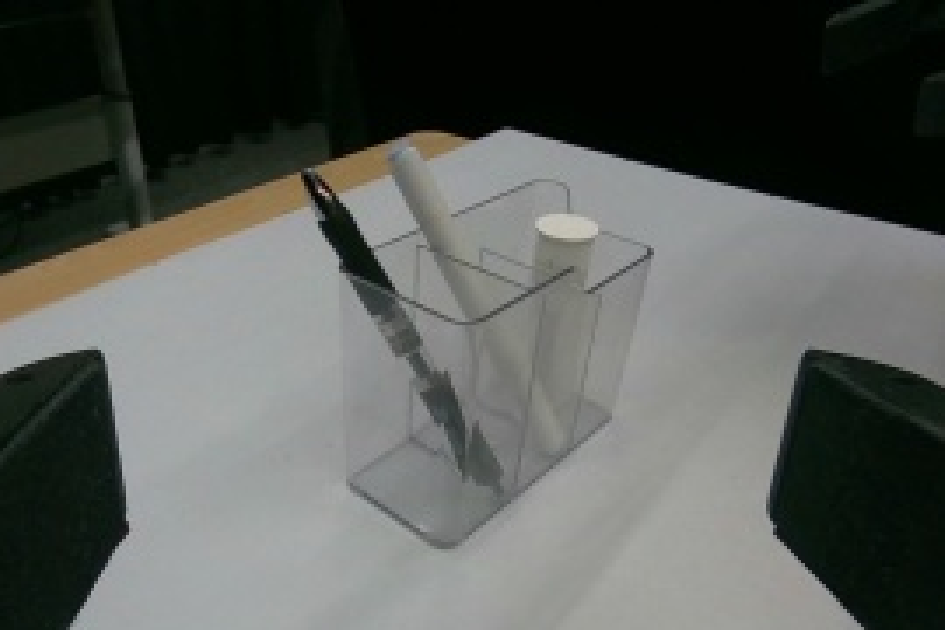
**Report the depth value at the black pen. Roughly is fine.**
276 mm

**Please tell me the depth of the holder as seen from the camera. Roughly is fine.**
262 mm

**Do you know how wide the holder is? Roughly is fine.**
149 mm

